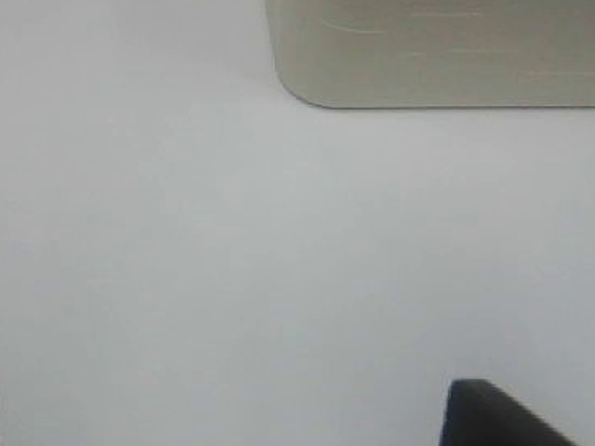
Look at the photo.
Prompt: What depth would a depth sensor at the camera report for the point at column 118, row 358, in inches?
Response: 14

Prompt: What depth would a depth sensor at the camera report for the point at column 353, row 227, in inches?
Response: 16

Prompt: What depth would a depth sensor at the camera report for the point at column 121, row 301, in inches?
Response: 14

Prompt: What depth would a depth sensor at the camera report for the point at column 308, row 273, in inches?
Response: 15

